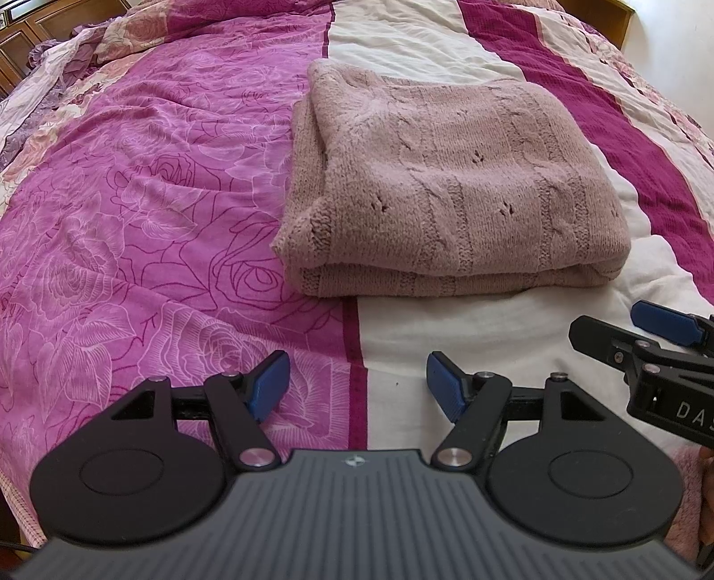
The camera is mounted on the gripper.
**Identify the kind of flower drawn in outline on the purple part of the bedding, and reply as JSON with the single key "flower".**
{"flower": "rose"}

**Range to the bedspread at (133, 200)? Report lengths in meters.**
0.21 m

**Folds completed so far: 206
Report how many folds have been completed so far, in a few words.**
206 folds

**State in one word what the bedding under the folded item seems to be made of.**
Fabric

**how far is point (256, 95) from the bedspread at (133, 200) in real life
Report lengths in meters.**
0.19 m

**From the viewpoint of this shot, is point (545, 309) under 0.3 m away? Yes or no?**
Yes

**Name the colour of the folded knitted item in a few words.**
Dusty pink

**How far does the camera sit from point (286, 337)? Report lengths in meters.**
0.17 m

